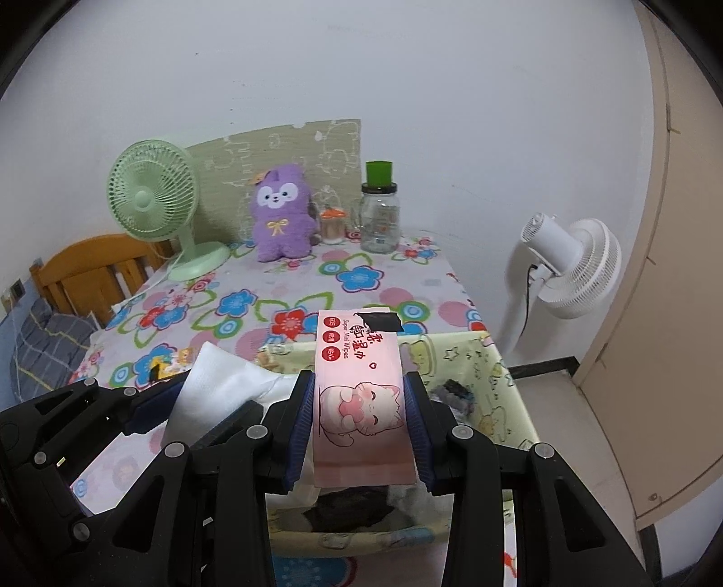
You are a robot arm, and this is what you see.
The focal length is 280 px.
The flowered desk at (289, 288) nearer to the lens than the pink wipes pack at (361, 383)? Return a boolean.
false

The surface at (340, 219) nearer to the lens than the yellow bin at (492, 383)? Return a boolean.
false

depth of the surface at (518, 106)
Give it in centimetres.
48 centimetres

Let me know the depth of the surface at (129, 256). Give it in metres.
0.63 metres

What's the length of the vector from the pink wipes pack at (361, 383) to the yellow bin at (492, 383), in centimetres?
13 centimetres

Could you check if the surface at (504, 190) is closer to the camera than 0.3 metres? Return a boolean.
false

